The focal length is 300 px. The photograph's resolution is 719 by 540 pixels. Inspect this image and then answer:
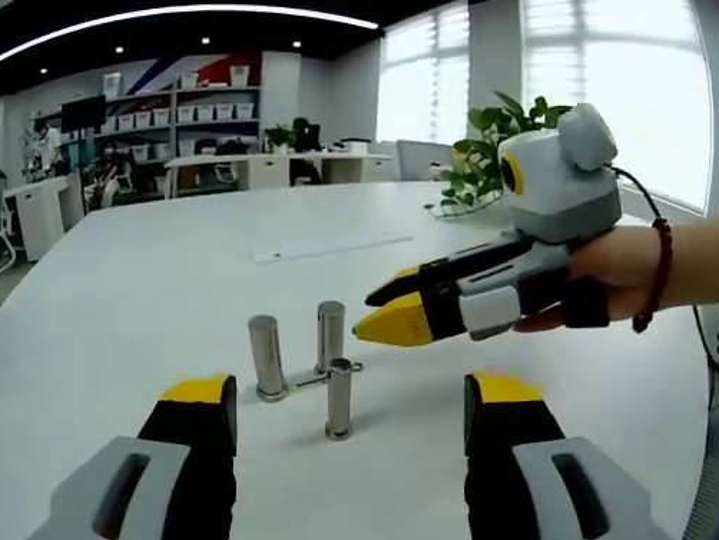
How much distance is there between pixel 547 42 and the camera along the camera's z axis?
1.710 m

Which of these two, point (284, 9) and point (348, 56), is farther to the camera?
point (348, 56)

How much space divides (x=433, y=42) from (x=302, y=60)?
2901mm

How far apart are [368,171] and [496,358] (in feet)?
10.437

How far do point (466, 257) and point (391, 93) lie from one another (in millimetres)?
4492

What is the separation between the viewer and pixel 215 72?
13.287ft

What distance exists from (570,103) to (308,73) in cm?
476.2

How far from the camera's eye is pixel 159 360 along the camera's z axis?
21.8cm

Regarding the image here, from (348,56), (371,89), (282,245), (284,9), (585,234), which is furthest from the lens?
(348,56)

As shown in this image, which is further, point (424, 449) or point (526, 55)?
point (526, 55)

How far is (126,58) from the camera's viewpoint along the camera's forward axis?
3.052 metres

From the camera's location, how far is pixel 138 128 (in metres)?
3.518

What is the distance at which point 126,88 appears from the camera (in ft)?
10.950

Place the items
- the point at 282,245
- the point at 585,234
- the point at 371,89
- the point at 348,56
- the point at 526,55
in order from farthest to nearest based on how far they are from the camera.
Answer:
the point at 348,56 > the point at 371,89 > the point at 526,55 > the point at 282,245 > the point at 585,234

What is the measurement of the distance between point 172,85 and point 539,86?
5180mm

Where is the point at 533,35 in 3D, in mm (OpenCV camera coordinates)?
(1646, -2084, 1796)

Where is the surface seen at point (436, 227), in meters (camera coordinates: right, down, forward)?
(0.171, -0.094, 0.657)

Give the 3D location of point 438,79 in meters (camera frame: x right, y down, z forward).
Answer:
(0.999, -2.280, 3.067)

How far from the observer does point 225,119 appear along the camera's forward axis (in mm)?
4205

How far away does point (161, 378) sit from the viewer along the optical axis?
0.199 metres

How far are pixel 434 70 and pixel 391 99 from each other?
95.8 cm

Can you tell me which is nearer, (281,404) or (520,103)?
(281,404)

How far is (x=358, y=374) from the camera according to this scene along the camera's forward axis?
238 millimetres
